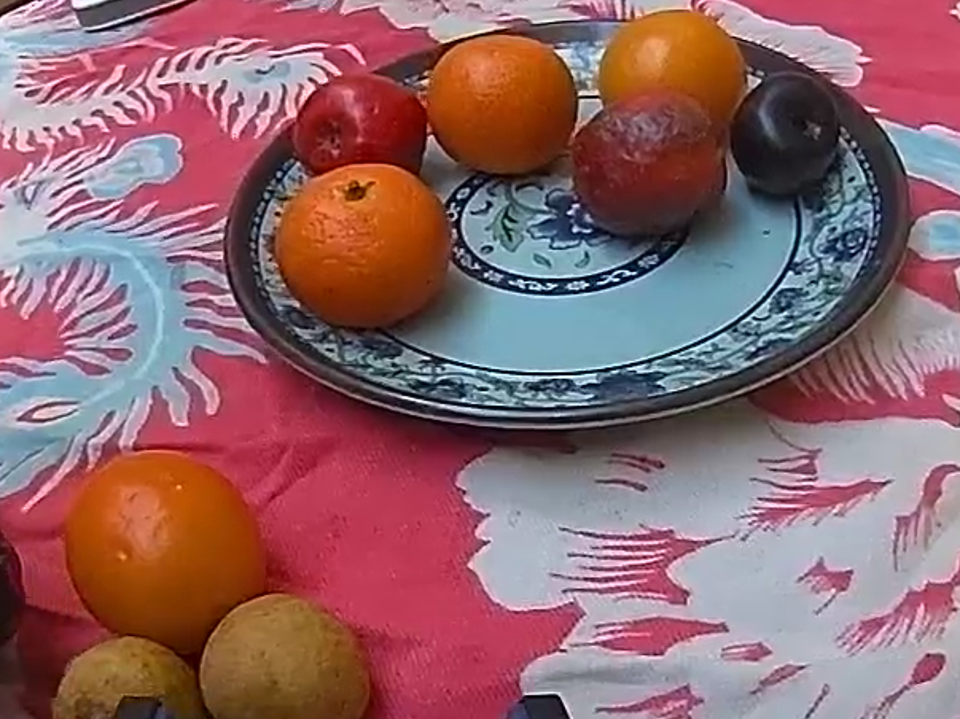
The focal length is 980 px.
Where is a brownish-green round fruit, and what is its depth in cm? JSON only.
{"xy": [285, 683], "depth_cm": 13.4}
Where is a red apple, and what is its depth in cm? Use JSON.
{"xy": [357, 116], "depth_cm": 20.9}
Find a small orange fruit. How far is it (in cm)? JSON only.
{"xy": [365, 231], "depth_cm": 17.9}
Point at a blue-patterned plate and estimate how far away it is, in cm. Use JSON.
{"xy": [561, 325], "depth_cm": 18.6}
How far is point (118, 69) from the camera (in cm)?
32.4
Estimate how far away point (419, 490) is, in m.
0.170
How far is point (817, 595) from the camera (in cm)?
13.8
